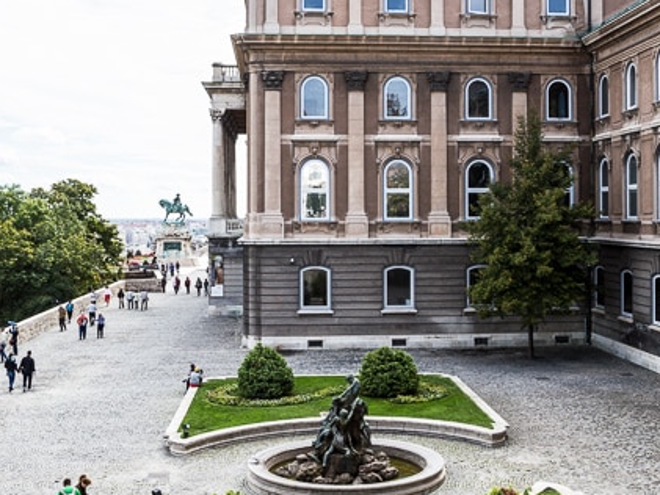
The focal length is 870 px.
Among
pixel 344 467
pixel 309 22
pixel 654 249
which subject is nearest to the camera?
pixel 344 467

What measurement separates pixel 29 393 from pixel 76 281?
30.9 meters

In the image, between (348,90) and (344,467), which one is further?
(348,90)

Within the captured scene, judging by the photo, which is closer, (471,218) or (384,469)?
(384,469)

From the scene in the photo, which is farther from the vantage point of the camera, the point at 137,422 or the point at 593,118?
the point at 593,118

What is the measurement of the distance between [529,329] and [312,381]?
32.6 feet

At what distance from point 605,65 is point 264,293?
54.3ft

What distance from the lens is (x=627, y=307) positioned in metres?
32.9

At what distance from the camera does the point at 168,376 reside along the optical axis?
31.2 m

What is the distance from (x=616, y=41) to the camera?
3300 cm

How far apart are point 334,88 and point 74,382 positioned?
602 inches

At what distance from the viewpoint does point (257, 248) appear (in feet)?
116

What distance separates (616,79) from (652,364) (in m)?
11.1

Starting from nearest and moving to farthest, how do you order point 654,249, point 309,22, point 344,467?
1. point 344,467
2. point 654,249
3. point 309,22

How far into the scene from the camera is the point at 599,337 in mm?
35331

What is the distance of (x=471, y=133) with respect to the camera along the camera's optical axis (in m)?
35.9

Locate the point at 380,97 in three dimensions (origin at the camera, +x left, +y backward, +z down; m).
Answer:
(-2.08, -35.71, -6.20)

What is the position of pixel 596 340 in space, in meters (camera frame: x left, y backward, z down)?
(-10.92, -35.65, 3.81)

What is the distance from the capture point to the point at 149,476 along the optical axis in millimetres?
19590

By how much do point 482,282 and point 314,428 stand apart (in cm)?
1097

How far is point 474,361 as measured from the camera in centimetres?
3278

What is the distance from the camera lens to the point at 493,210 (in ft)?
103

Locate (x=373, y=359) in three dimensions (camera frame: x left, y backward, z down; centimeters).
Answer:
(-133, -2632, 336)
